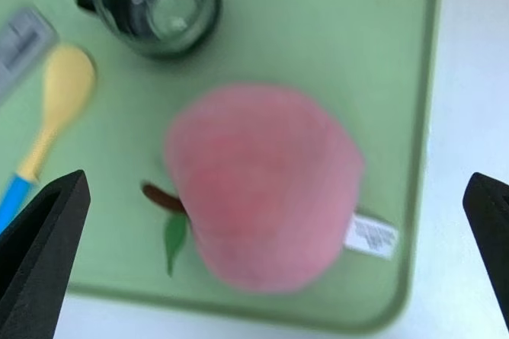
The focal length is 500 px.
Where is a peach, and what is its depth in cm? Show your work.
Position in the image: (266, 185)
Edge pixels: (237, 84), (308, 283)
Apparent size = √((308 − 237)² + (283 − 84)²) = 211 px
True size ≈ 11.8 cm
Depth = focal length × true size ÷ apparent size = 500 × 11.8 ÷ 211 = 28.0 cm
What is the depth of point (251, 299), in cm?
33.9
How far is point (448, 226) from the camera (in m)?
0.312
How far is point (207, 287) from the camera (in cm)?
34.6
